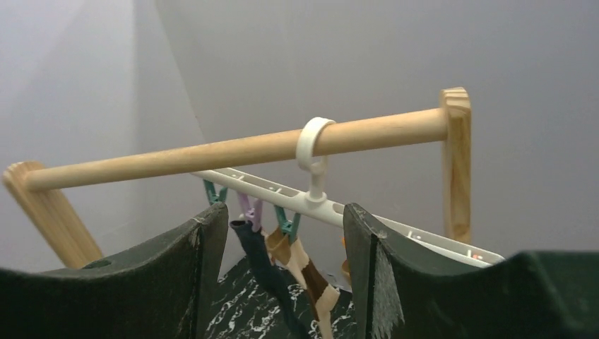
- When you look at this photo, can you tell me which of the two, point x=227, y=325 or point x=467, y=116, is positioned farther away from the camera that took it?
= point x=227, y=325
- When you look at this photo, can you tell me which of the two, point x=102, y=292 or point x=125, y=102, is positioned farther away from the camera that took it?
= point x=125, y=102
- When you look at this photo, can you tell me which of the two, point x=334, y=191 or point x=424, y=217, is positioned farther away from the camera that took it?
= point x=334, y=191
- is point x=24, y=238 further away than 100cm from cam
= nope
